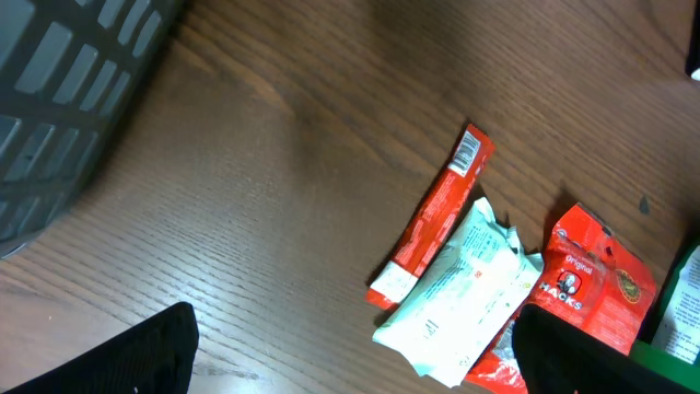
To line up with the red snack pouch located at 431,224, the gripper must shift right.
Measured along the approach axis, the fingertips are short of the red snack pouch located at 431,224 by 16.1cm.
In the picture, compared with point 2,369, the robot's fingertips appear higher.
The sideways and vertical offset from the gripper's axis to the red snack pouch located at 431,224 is 6.0cm right and 6.4cm down.
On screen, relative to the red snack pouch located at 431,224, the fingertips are lower.
